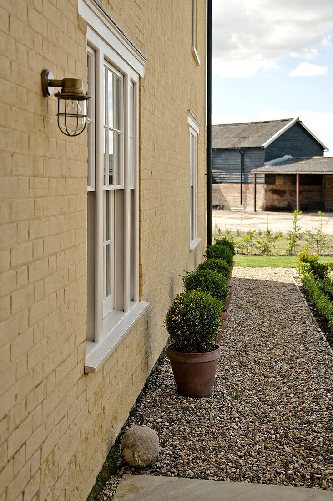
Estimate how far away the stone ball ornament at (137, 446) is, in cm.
358.8
